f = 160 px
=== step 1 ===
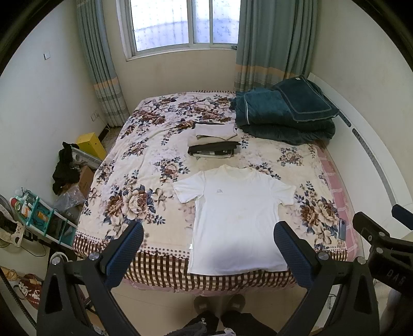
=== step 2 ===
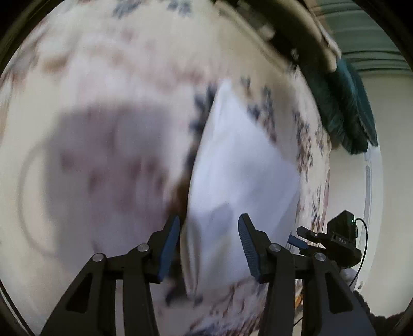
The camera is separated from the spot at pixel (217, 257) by 0.166 m.
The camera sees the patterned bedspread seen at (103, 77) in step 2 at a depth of 0.092 m.
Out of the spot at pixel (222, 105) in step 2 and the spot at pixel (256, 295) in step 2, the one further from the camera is the spot at pixel (256, 295) in step 2.
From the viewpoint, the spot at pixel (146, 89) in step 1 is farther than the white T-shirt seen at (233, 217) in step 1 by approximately 0.941 m.
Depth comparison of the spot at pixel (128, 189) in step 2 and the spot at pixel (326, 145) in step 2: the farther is the spot at pixel (326, 145) in step 2.
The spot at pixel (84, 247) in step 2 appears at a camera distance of 0.088 m.
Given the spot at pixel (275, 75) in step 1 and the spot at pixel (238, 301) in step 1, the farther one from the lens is the spot at pixel (275, 75) in step 1.
